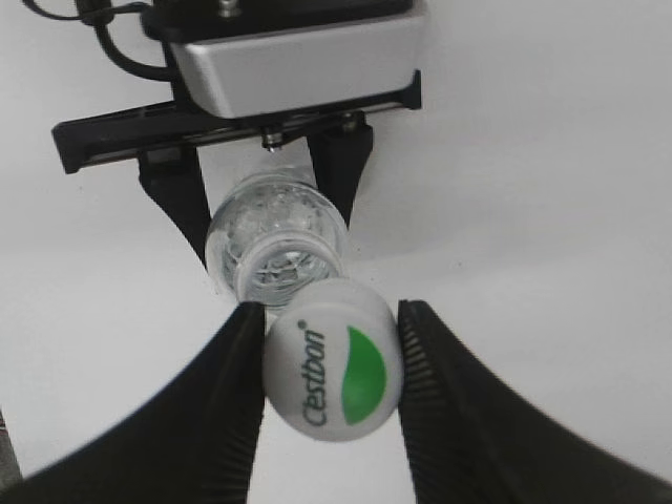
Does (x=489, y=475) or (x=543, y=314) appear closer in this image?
(x=489, y=475)

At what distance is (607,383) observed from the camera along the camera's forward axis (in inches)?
13.14

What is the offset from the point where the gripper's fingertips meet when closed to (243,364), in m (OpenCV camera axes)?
(-0.016, -0.001, -0.027)

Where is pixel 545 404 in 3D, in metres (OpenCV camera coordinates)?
(0.132, 0.110, 0.333)

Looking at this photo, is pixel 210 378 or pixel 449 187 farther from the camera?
pixel 449 187

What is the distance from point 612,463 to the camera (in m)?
0.063

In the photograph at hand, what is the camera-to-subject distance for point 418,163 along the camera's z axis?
0.306 meters

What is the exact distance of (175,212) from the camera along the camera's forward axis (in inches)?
8.51

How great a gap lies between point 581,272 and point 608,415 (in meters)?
0.097

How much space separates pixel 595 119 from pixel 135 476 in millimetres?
321

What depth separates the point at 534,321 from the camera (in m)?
0.325

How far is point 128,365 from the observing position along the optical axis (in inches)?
12.17

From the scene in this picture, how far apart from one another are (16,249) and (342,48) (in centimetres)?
24.7

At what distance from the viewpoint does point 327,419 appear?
0.103 m

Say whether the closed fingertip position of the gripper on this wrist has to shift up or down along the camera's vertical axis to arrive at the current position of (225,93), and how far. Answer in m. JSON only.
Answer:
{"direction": "up", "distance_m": 0.063}

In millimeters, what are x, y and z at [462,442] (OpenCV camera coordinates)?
(17, 28, 70)

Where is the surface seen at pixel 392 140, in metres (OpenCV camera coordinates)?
(0.031, -0.054, 0.303)

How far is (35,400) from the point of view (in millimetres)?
308

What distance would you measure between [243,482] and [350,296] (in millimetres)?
40

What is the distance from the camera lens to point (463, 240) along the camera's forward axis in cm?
31.5

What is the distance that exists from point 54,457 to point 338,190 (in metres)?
0.244

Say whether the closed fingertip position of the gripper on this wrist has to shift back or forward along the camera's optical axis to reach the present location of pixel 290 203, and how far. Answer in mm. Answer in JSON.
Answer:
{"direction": "forward", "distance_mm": 68}

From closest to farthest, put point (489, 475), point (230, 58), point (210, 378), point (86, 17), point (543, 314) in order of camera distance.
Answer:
point (489, 475), point (210, 378), point (230, 58), point (86, 17), point (543, 314)

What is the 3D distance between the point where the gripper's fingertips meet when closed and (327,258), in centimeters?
4.2

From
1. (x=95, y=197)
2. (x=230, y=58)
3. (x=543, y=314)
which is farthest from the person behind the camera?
(x=543, y=314)

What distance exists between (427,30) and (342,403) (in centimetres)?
24.9

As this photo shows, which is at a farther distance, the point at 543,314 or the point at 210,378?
the point at 543,314
